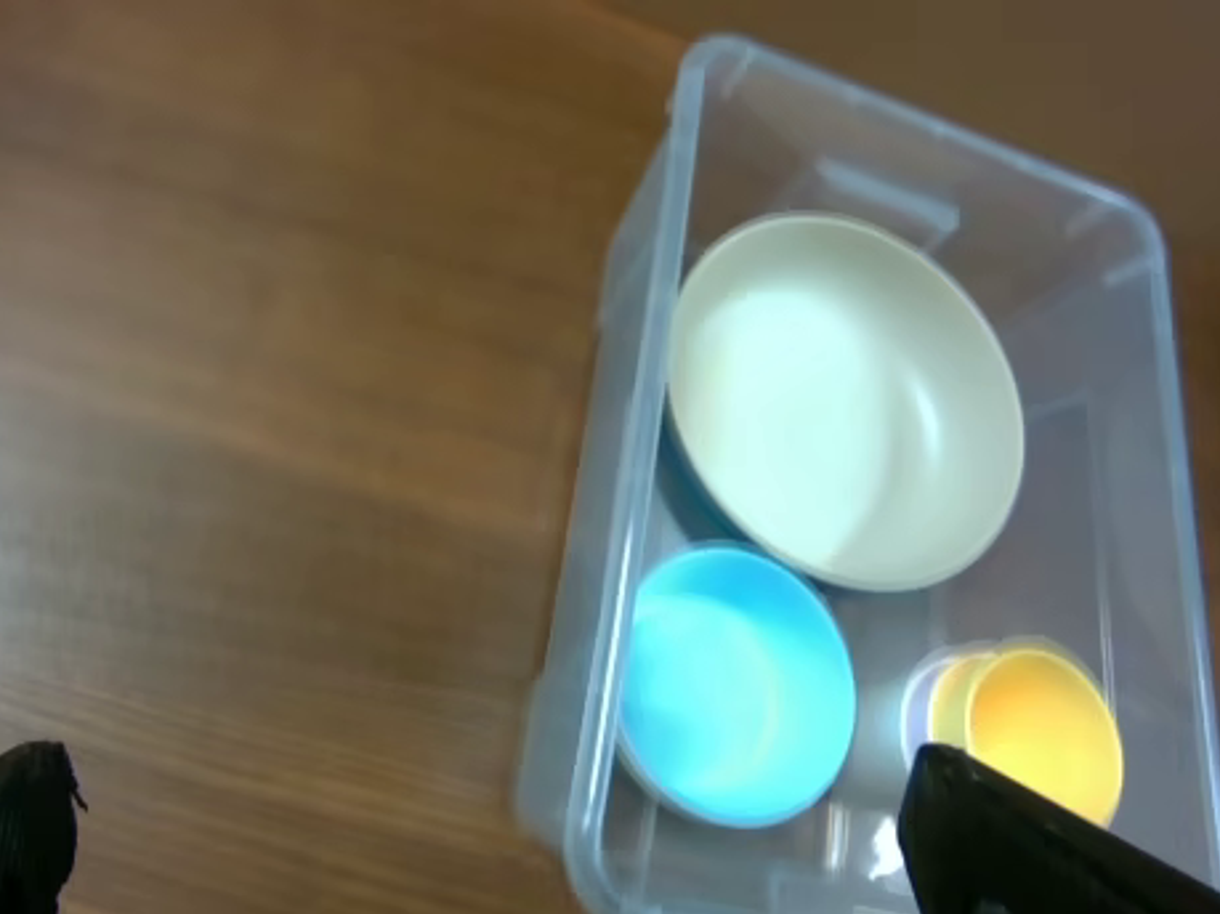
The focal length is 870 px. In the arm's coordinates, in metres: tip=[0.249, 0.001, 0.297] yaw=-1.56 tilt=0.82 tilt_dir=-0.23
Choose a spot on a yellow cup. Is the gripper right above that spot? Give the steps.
Yellow cup: at (1019, 708)
Where the gripper would land: (309, 780)
Error right in the image ≈ 0.276 m
Error up in the image ≈ 0.030 m
Image right, in the arm's axes = (cos(yaw), sin(yaw)) = (cos(-1.56), sin(-1.56)) = (0.011, -1.000)
Image up, in the arm's axes = (-sin(yaw), cos(yaw)) = (1.000, 0.011)
Move = error right × image right + error up × image up = 0.276 × (0.011, -1.000) + 0.030 × (1.000, 0.011) = (0.033, -0.276) m
Goal = tip + move = (0.249, 0.001) + (0.033, -0.276) = (0.282, -0.275) m
Length of the move = √(0.033² + (-0.276)²) = 0.278 m
Lined up (within 0.02 m)? 0.278 ≥ 0.02, so no
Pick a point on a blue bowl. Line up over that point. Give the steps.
Blue bowl: at (737, 686)
Where the gripper would land: (309, 780)
Error right in the image ≈ 0.197 m
Error up in the image ≈ 0.045 m
Image right, in the arm's axes = (cos(yaw), sin(yaw)) = (cos(-1.56), sin(-1.56)) = (0.011, -1.000)
Image up, in the arm's axes = (-sin(yaw), cos(yaw)) = (1.000, 0.011)
Move = error right × image right + error up × image up = 0.197 × (0.011, -1.000) + 0.045 × (1.000, 0.011) = (0.047, -0.197) m
Goal = tip + move = (0.249, 0.001) + (0.047, -0.197) = (0.296, -0.196) m
Length of the move = √(0.047² + (-0.197)²) = 0.203 m
Lined up before the move (within 0.02 m)? 0.203 ≥ 0.02, so no
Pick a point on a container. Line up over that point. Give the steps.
Container: at (790, 142)
Where the gripper would land: (309, 780)
Error right in the image ≈ 0.210 m
Error up in the image ≈ 0.309 m
Image right, in the arm's axes = (cos(yaw), sin(yaw)) = (cos(-1.56), sin(-1.56)) = (0.011, -1.000)
Image up, in the arm's axes = (-sin(yaw), cos(yaw)) = (1.000, 0.011)
Move = error right × image right + error up × image up = 0.210 × (0.011, -1.000) + 0.309 × (1.000, 0.011) = (0.311, -0.207) m
Goal = tip + move = (0.249, 0.001) + (0.311, -0.207) = (0.560, -0.206) m
Length of the move = √(0.311² + (-0.207)²) = 0.374 m
Lined up before the move (within 0.02 m)? 0.374 ≥ 0.02, so no
